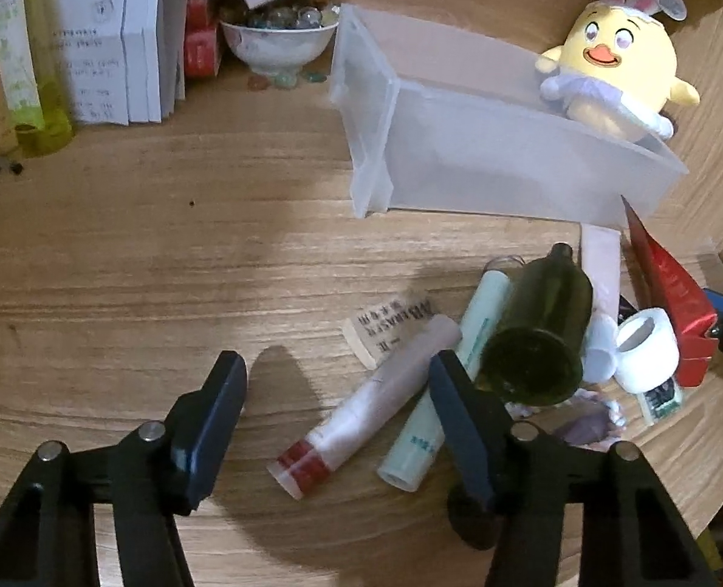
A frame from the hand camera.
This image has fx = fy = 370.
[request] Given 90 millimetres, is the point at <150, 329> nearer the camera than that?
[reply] No.
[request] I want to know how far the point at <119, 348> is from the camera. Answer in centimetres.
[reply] Depth: 12.5 centimetres.
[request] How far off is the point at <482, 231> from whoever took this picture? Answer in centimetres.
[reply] 20.7 centimetres or so.
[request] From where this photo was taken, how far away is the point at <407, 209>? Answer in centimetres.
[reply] Depth: 20.1 centimetres.
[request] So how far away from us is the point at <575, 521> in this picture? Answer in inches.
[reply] I'd say 4.5 inches.
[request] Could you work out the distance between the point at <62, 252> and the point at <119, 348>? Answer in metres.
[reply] ~0.070 metres
